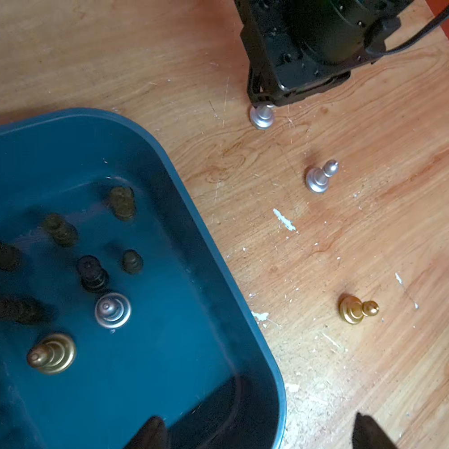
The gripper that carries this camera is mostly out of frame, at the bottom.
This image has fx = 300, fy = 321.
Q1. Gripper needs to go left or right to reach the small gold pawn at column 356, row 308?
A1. Right

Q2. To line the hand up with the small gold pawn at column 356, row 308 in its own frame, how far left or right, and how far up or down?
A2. Right 9.5 cm; down 7.7 cm

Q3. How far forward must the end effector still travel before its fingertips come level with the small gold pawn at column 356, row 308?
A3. 17.1 cm

